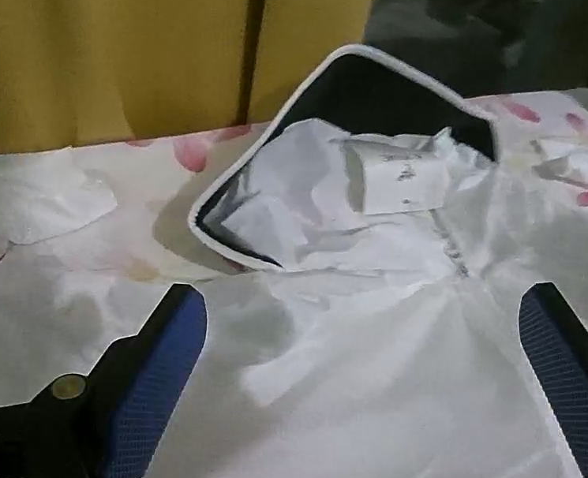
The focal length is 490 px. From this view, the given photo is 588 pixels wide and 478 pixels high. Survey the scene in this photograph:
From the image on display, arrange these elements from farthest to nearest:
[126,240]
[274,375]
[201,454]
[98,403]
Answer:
1. [126,240]
2. [274,375]
3. [201,454]
4. [98,403]

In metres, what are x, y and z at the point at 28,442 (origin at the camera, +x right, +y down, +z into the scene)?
(-0.045, 0.035, 0.067)

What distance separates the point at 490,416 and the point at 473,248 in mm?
129

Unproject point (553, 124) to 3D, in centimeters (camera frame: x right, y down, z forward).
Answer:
(28.5, -12.0, 46.8)

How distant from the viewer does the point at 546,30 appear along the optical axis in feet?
2.87

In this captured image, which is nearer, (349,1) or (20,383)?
(20,383)

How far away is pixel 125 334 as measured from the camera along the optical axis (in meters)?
0.25

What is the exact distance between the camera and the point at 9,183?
306 mm

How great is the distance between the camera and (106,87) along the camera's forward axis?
1.026 feet

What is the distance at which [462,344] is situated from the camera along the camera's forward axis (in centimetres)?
26.6

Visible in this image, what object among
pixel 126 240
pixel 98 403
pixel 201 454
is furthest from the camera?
pixel 126 240

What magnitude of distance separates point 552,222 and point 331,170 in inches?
7.14

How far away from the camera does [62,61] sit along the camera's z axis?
283 millimetres

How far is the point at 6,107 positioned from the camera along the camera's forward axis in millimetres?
295

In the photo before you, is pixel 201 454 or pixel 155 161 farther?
pixel 155 161

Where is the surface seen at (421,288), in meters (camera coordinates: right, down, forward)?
(0.077, 0.032, 0.292)

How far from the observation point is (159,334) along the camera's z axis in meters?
0.10

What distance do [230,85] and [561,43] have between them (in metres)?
0.92

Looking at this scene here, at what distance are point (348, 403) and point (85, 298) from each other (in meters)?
0.15

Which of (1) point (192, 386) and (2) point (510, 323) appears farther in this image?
(2) point (510, 323)

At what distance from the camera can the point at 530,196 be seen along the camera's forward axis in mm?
369

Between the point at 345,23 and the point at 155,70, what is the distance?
0.498 feet

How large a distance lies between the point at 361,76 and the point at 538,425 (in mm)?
253
